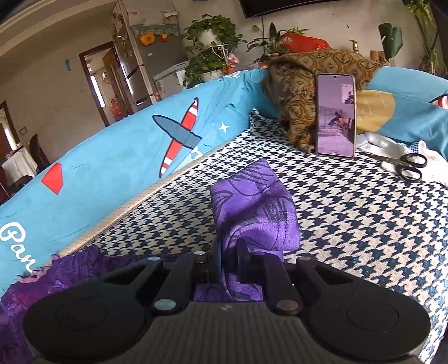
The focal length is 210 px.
For the log: distance between the phone seen at (334,116) and the houndstooth sofa seen at (349,223)? No need to be exact.
21cm
The phone seen at (334,116) is how far from the camera? No need to be exact.
32cm
The houndstooth sofa seen at (349,223) — depth? No need to be exact.
22cm
How far away from the viewer does the spot at (378,239) sit? No need to be exact.
19cm
